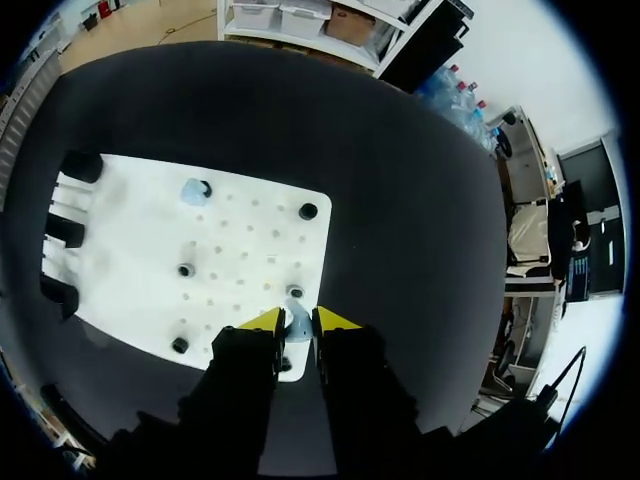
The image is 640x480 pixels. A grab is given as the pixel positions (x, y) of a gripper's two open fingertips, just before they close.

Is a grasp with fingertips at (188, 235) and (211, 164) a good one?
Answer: Yes

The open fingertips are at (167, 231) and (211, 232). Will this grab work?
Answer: No

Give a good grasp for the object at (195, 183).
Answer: [[180, 216], [219, 180]]

